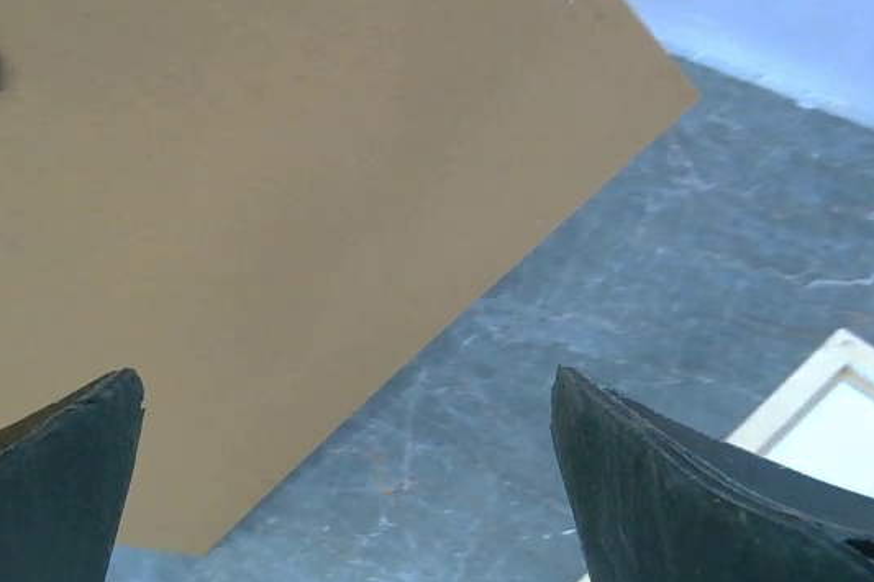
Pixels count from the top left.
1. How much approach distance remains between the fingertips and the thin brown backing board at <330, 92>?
Looks like 5.9 inches.
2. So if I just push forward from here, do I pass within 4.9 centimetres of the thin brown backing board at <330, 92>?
yes
